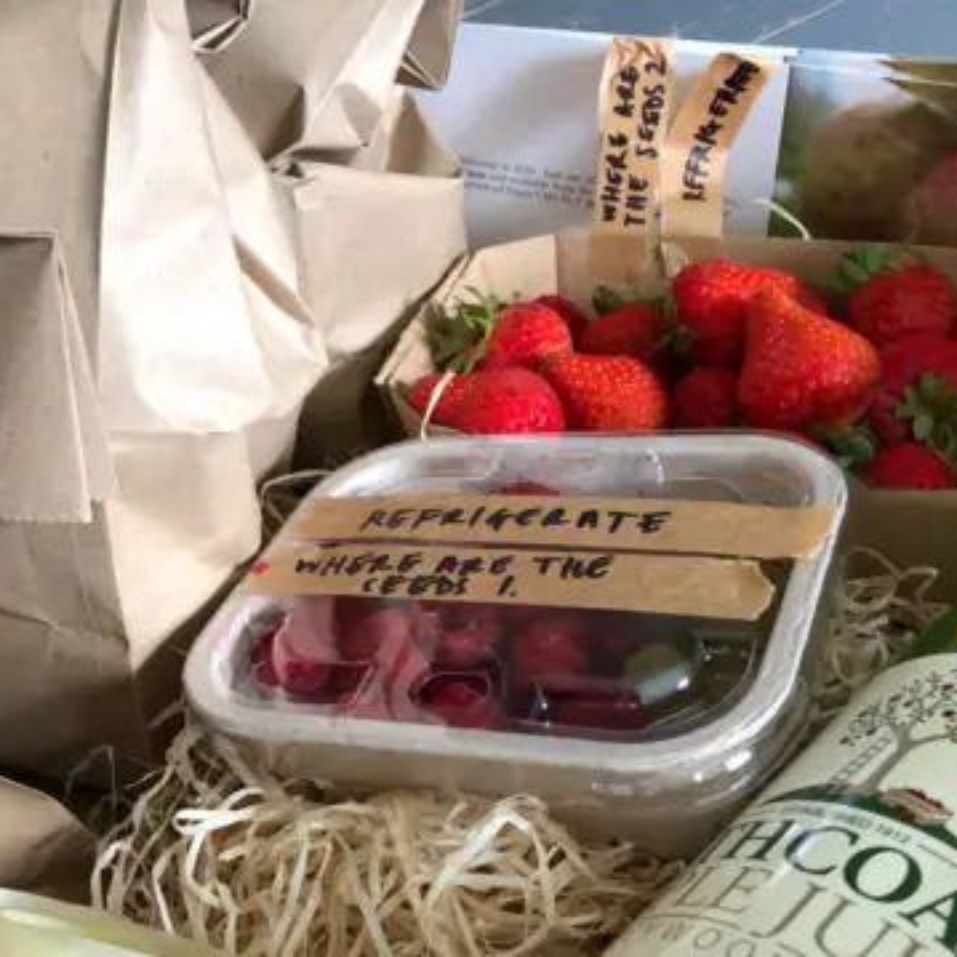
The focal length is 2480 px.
the red strawberry at pixel (803, 369) camera depth = 630 millimeters
the clear plastic container camera depth = 536 millimeters
the surface at (9, 633) camera depth = 546 millimeters
the handwritten sign at pixel (571, 523) camera depth = 563 millimeters
the surface at (737, 331) camera depth = 667 millimeters
the surface at (790, 673) camera depth = 516 millimeters
point-to-point distance the red strawberry at pixel (803, 369)–the clear plastic container at pixel (539, 662) = 137 millimeters
